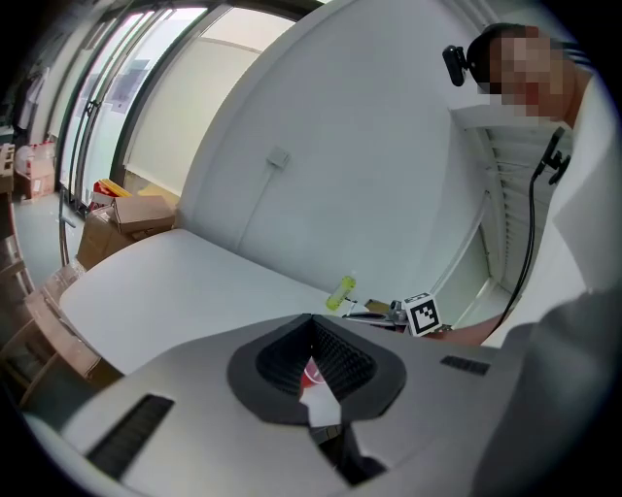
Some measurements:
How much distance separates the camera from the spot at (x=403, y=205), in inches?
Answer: The spot at (x=403, y=205) sits about 33 in away.
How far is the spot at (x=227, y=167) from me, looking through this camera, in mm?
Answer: It's roughly 589 mm from the lens.
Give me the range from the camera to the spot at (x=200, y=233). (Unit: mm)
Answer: 673 mm, roughly.
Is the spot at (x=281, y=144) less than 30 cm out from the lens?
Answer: No
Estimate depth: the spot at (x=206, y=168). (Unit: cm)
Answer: I'd say 56 cm.
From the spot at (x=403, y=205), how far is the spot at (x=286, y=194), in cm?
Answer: The distance is about 75 cm.
